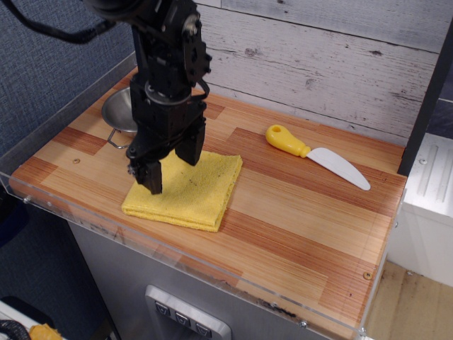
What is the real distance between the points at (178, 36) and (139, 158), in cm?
12.4
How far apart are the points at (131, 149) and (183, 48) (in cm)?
10.6
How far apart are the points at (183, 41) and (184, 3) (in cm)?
2.7
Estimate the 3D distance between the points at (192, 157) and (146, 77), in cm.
10.9
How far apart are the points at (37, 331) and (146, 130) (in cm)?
19.6
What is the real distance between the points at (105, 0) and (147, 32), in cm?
6.3
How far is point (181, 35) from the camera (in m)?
0.313
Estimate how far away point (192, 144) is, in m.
0.443
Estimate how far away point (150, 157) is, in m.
0.394
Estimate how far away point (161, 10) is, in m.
0.288
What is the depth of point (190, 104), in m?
0.428
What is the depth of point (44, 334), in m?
0.257
